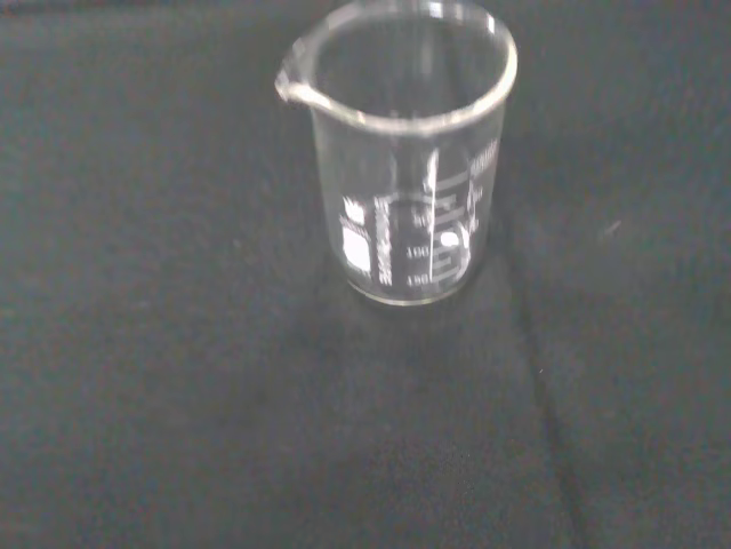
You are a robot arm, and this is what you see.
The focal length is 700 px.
Depth reading at the spot at pixel (255, 279) (cm)? Tell me briefly.

29.8 cm from the camera.

Of the spot at pixel (562, 285) and the spot at pixel (192, 482), which lies nearer to the camera? Answer in a sentence.

The spot at pixel (192, 482) is the nearer one.

Does the camera see the spot at pixel (266, 436) at a greater distance than the spot at pixel (651, 215)? Write 1 for yes and 0 for no.

0

